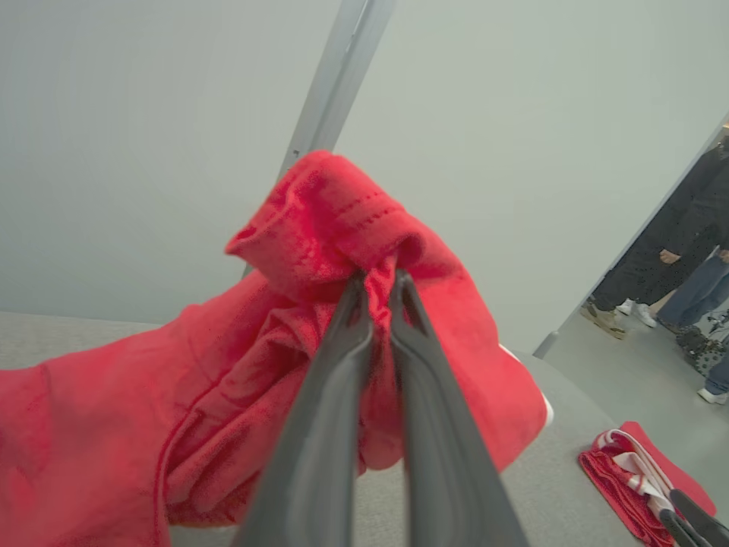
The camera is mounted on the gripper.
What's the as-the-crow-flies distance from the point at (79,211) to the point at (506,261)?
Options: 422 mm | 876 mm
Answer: 876 mm
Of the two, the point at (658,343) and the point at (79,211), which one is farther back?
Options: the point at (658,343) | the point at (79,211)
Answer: the point at (658,343)
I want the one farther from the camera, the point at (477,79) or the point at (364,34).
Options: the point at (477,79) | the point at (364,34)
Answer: the point at (477,79)
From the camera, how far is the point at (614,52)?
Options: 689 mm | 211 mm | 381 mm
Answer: 689 mm
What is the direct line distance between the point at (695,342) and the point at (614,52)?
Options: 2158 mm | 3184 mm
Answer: 3184 mm
